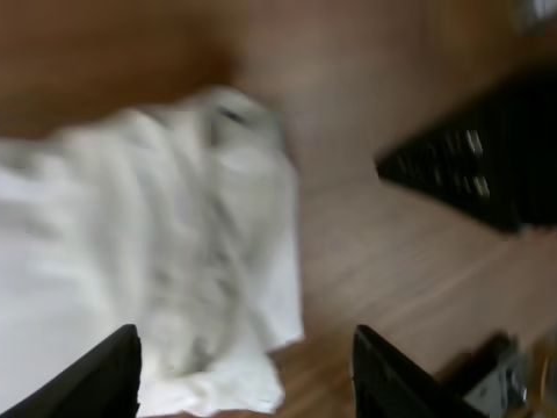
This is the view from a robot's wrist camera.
Q: How big is the gap between the gripper tips and the cloth at (113, 225) (cm)? Number only.
A: 15.3
